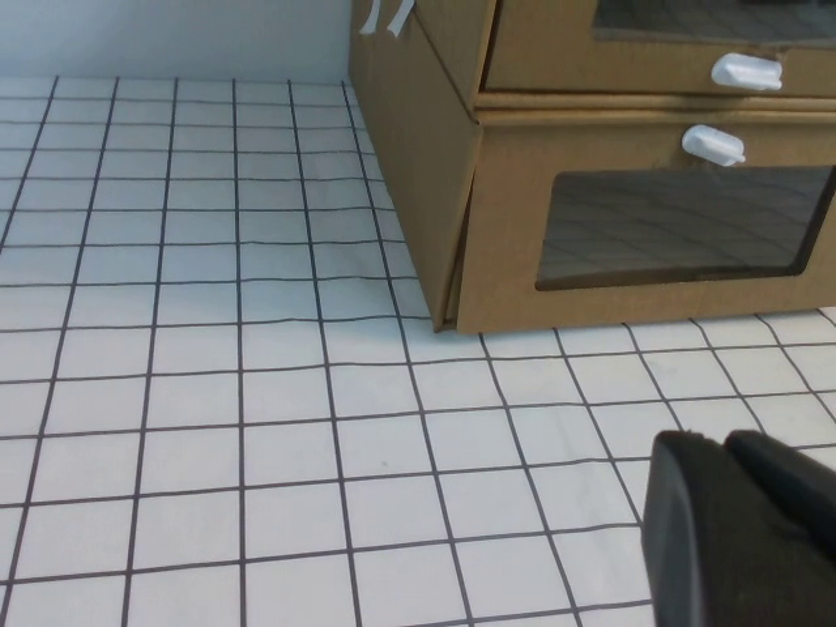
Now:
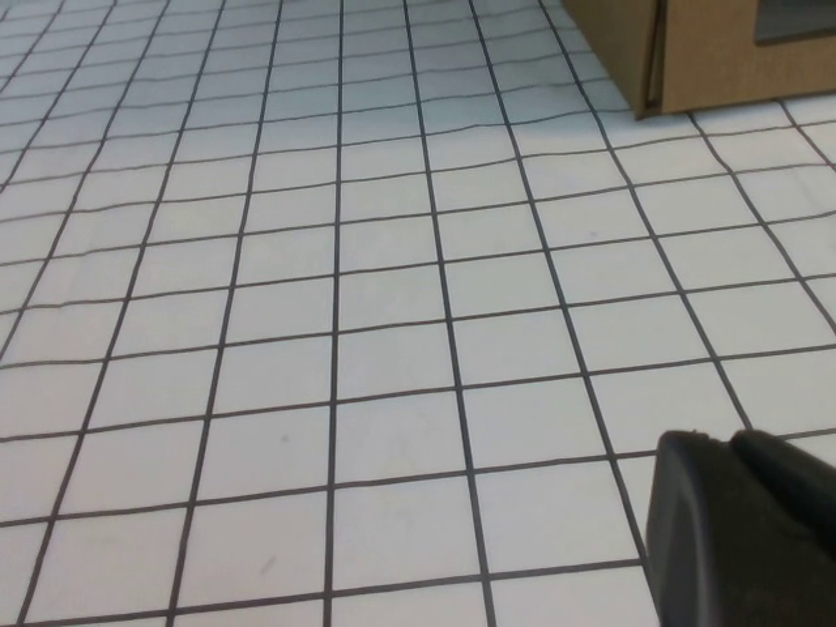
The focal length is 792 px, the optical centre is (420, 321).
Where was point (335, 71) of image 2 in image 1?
[157, 227]
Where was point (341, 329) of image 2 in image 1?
[135, 568]
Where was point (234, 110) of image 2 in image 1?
[46, 265]
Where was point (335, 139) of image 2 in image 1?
[150, 317]
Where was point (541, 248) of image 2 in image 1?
[337, 478]
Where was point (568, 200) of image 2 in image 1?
[367, 422]
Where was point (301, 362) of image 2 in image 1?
[91, 607]
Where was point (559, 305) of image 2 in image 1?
[346, 548]
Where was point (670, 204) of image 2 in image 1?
[454, 437]
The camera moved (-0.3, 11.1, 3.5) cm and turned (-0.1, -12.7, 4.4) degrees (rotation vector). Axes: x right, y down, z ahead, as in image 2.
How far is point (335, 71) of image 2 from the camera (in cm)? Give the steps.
In image 1: (157, 227)
Lens distortion: small
Without the rotation = (157, 227) rotated by (0.1, 12.7, -4.4) degrees = (335, 243)
Disparity in y = 243 - 71 = 172 px
Pixels from centre = 243 - 321 = -78 px
Depth = (focal length · move down - pixels from centre · move ahead) / disparity = (792 · 11.1 - (-78) · 3.5) / 172 = (8791.2 - (-273)) / 172 = 9064.2 / 172 = 52.7 cm
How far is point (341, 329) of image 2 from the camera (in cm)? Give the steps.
In image 1: (135, 568)
Lens distortion: small
Without the rotation = (135, 568) rotated by (0.1, 12.7, -4.4) degrees = (340, 568)
Disparity in y = 568 - 329 = 239 px
Pixels from centre = 568 - 321 = 247 px
Depth = (focal length · move down - pixels from centre · move ahead) / disparity = (792 · 11.1 - 247 · 3.5) / 239 = (8791.2 - 864.5) / 239 = 7926.7 / 239 = 33.2 cm
